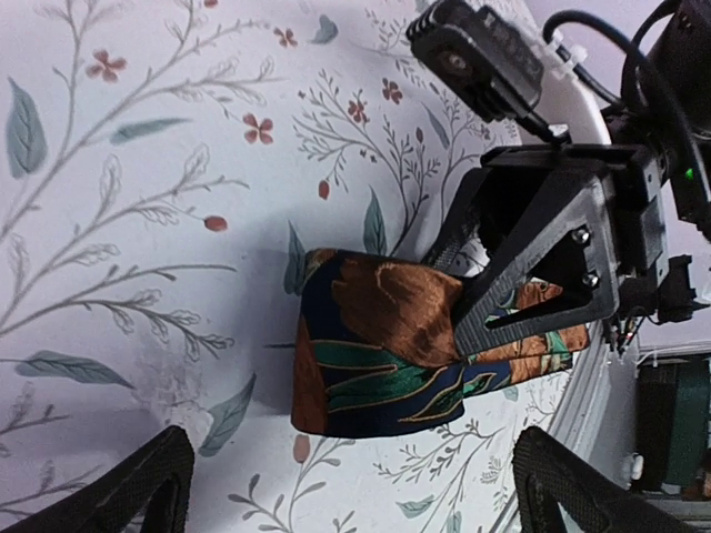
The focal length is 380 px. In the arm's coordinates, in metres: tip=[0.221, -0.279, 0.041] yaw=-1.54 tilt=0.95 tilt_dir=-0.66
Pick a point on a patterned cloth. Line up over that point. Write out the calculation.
Patterned cloth: pixel (381, 371)
Going straight down, the gripper lands at: (314, 440)
Gap right in the picture: about 0.011 m
Gap up in the picture: about 0.022 m
Picture right, in the arm's axes = (cos(yaw), sin(yaw)) = (cos(-1.54), sin(-1.54)) = (0.031, -1.000)
Picture up, in the arm's axes = (-sin(yaw), cos(yaw)) = (1.000, 0.031)
Move = gap right * picture right + gap up * picture up = 0.011 * (0.031, -1.000) + 0.022 * (1.000, 0.031) = (0.022, -0.010) m
Goal = tip + move = (0.221, -0.279) + (0.022, -0.010) = (0.243, -0.289) m
Distance to move = sqrt(0.022^2 + (-0.010)^2) = 0.024 m
Lined up before moving (within 0.02 m)? 0.024 >= 0.02, so no
